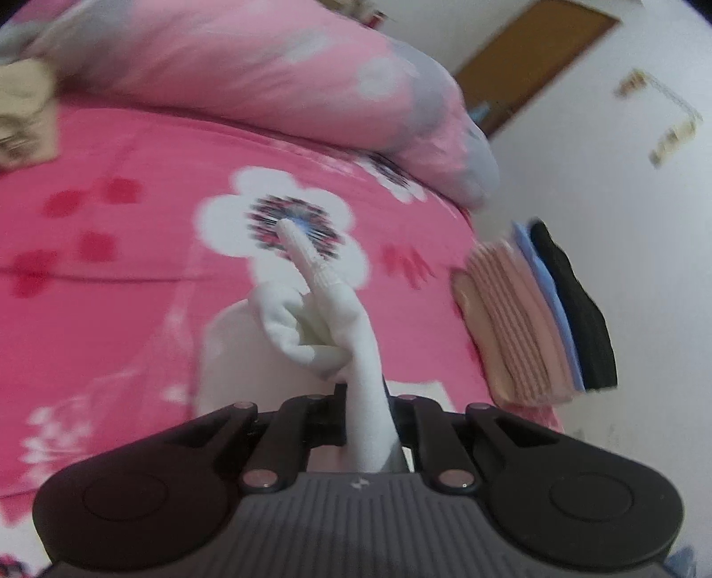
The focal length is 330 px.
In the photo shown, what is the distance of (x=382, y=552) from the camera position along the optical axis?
3.9 centimetres

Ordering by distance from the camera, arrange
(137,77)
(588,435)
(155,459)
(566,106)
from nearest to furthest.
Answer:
(155,459)
(137,77)
(588,435)
(566,106)

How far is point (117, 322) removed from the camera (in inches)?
8.95

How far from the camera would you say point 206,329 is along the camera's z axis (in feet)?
0.91

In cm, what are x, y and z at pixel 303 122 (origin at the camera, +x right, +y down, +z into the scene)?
(-9.2, -30.9, 50.2)

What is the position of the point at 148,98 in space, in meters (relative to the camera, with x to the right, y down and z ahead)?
(-0.299, -0.295, 0.336)

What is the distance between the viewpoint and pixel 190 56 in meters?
0.31

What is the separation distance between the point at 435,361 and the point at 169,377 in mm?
353

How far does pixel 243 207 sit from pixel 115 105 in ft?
0.92

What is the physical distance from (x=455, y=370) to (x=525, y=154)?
1617mm

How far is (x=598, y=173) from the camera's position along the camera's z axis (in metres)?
1.19

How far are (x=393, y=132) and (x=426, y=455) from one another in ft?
2.24

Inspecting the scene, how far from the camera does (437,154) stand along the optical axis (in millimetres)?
746

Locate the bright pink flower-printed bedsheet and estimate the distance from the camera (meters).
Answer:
(111, 276), 0.242 meters

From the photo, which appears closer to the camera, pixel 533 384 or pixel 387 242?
pixel 533 384

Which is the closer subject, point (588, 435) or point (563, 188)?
point (588, 435)

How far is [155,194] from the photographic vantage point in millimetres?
316

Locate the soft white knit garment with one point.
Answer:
(332, 320)

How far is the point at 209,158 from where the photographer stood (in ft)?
1.29
